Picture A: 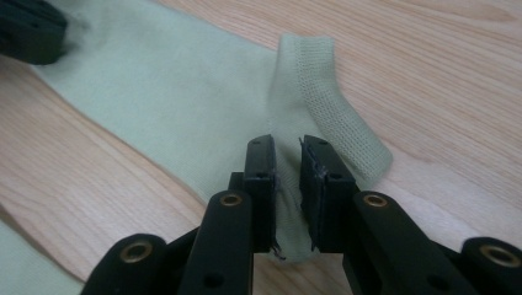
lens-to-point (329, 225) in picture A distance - 8 centimeters
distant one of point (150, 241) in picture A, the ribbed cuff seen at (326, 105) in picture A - the ribbed cuff seen at (326, 105) in picture A
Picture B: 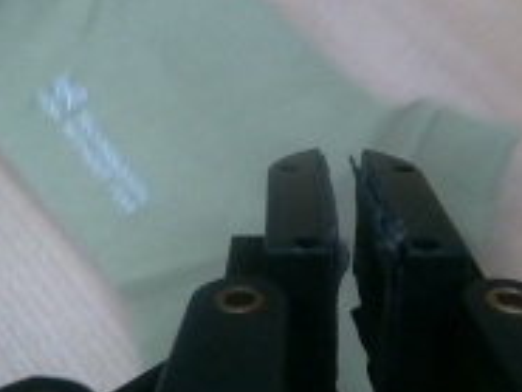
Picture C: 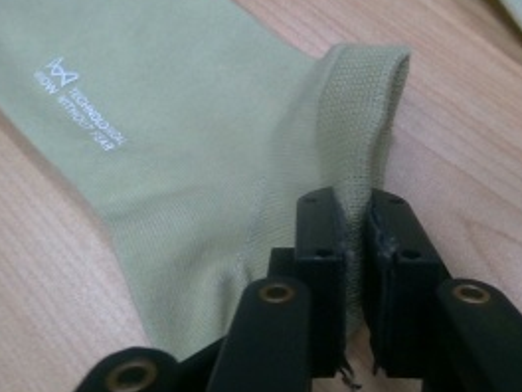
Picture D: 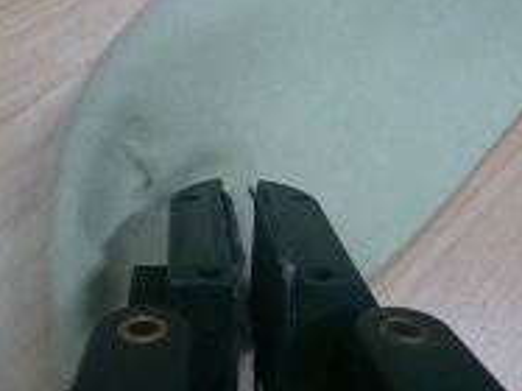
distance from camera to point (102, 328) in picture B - 14 centimeters
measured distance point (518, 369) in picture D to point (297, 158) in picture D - 6 centimeters
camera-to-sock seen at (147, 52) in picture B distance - 16 centimeters
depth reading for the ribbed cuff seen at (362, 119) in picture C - 10 centimeters
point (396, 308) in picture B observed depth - 8 centimeters
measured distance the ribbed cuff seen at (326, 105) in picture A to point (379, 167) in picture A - 3 centimeters
